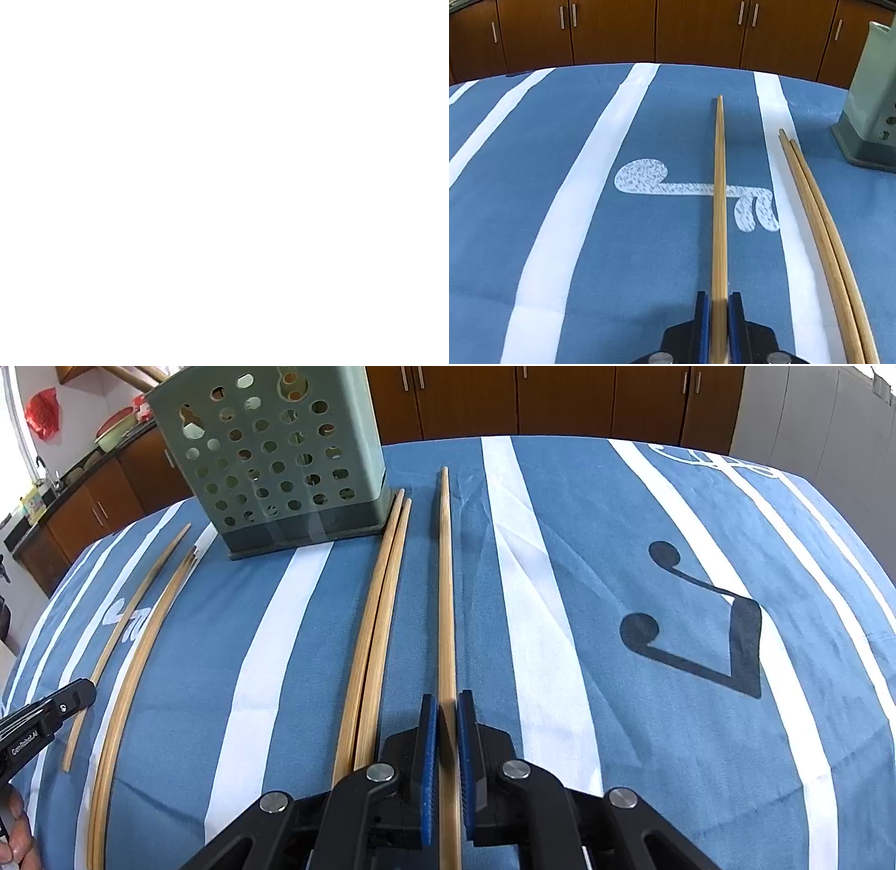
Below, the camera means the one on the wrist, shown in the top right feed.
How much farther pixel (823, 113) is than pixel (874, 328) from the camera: 6.0 inches.
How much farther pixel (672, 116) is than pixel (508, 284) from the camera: 4.3 inches.
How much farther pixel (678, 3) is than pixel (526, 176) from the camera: 35.5 inches.
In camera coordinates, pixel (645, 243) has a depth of 5.9 inches.
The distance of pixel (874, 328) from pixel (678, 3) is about 50.4 inches.
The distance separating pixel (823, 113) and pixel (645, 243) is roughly 8.5 inches.
